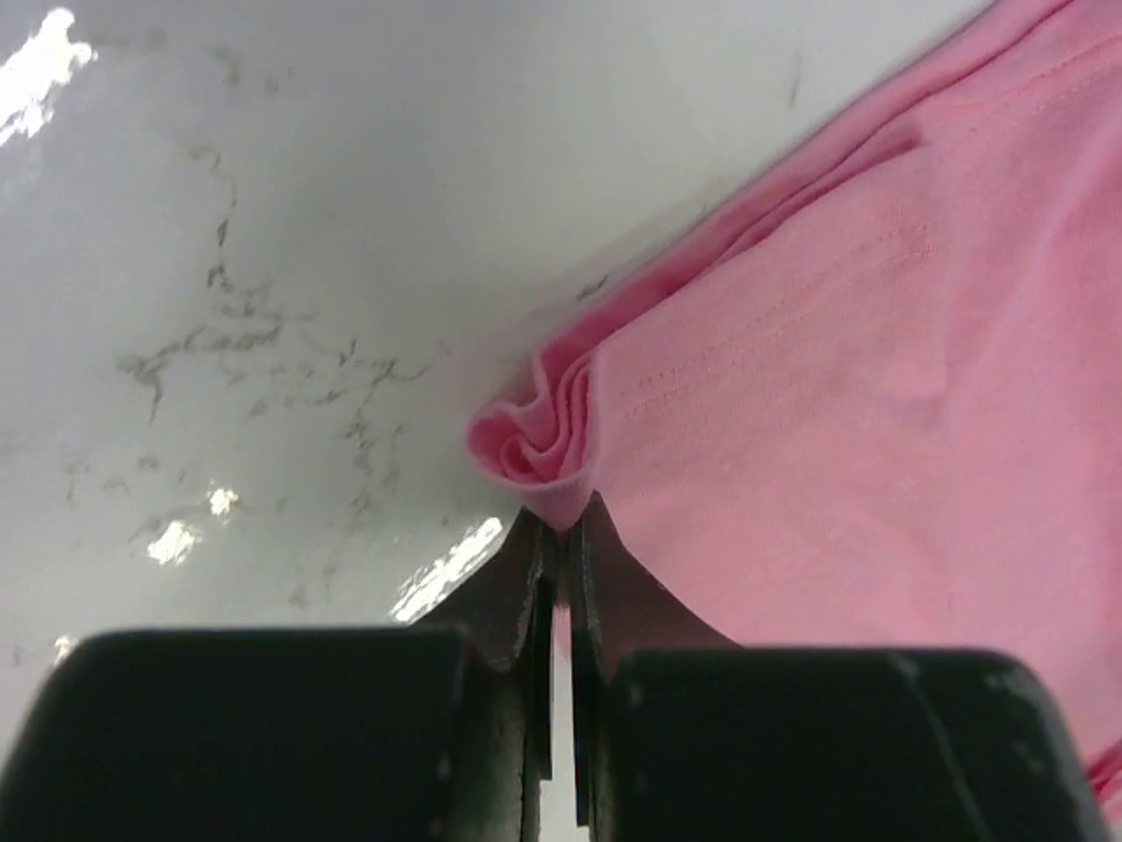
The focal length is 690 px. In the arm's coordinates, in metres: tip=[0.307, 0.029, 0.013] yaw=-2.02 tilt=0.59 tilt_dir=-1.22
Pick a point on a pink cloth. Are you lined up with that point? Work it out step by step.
Pink cloth: pixel (838, 416)
Where the gripper would land: (560, 506)
Error right in the image ≈ 0.073 m
Error up in the image ≈ 0.009 m
Image right, in the arm's axes = (cos(yaw), sin(yaw)) = (cos(-2.02), sin(-2.02)) = (-0.434, -0.901)
Image up, in the arm's axes = (-sin(yaw), cos(yaw)) = (0.901, -0.434)
Move = error right × image right + error up × image up = 0.073 × (-0.434, -0.901) + 0.009 × (0.901, -0.434) = (-0.024, -0.070) m
New position = tip + move = (0.307, 0.029) + (-0.024, -0.070) = (0.283, -0.041) m
Length of the move = √((-0.024)² + (-0.070)²) = 0.074 m
Lined up (within 0.02 m)? 0.074 ≥ 0.02, so no
